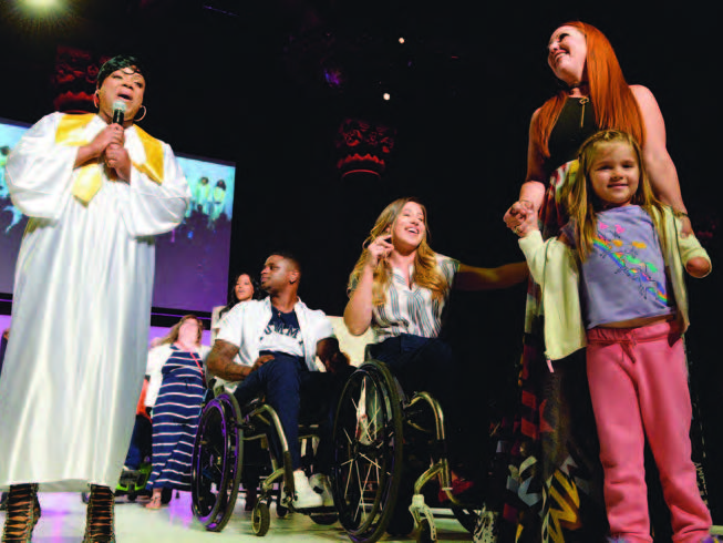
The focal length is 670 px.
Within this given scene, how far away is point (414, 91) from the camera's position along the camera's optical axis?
4.83 m

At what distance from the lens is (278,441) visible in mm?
2633

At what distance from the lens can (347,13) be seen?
452 cm

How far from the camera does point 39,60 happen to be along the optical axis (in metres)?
6.31

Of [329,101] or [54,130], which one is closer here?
[54,130]

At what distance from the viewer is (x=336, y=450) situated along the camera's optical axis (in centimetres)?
251

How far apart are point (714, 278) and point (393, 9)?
2802 mm

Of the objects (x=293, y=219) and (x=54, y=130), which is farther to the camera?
(x=293, y=219)

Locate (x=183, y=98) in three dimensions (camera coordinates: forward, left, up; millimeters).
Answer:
(6757, 1809, 1759)

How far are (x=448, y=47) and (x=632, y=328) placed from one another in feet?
11.9

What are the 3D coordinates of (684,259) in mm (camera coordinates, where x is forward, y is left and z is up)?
(1409, -682, 24)

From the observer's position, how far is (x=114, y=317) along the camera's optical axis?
197cm

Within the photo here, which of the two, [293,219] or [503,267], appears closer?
[503,267]

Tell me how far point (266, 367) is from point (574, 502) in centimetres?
162

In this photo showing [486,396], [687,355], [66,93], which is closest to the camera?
[687,355]

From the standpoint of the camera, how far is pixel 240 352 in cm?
322

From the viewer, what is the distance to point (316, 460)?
8.83 ft

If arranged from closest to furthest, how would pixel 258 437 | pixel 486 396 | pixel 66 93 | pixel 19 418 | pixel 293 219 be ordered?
pixel 19 418, pixel 486 396, pixel 258 437, pixel 66 93, pixel 293 219

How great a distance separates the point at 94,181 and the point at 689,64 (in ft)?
7.66

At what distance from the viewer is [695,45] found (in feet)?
8.95

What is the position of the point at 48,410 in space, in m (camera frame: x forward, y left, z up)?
(1.84, 0.87, -0.38)

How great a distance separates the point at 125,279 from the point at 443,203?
2.23 metres

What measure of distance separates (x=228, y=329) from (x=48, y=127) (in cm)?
140
